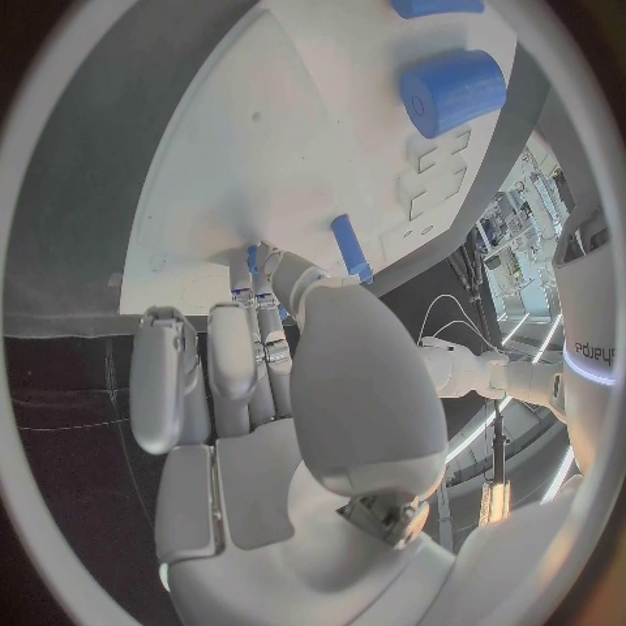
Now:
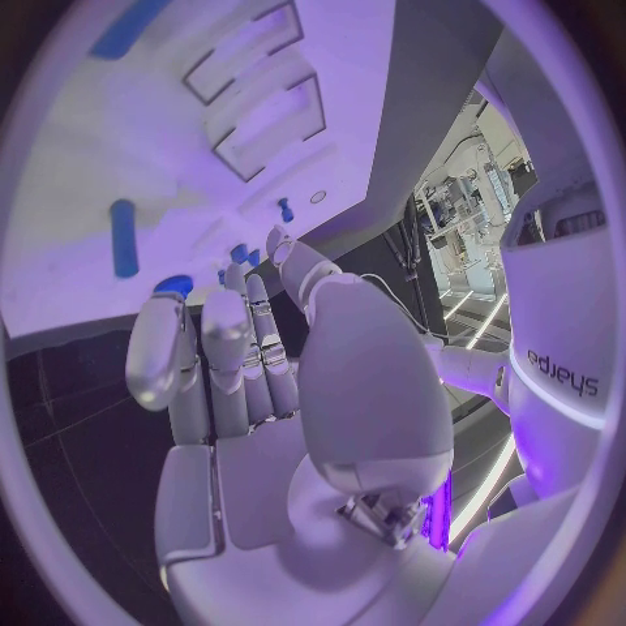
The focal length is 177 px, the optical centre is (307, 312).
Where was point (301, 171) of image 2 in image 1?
[427, 211]
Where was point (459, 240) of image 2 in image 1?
[513, 258]
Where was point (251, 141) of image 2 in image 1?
[428, 194]
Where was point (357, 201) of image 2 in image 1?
[444, 231]
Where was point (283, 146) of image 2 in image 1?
[437, 198]
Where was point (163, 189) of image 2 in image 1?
[359, 209]
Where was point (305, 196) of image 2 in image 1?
[420, 228]
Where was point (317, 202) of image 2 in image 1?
[424, 234]
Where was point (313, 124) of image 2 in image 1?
[455, 187]
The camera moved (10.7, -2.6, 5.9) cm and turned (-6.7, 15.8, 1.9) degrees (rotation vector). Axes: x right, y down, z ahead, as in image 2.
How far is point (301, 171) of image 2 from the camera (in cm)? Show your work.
Match in image 1: (427, 211)
Lens distortion: too large to triangulate
Estimated depth ≈ 15.2 cm
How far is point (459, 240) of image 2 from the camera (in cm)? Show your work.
Match in image 1: (513, 258)
Lens distortion: too large to triangulate
Estimated depth ≈ 252.0 cm
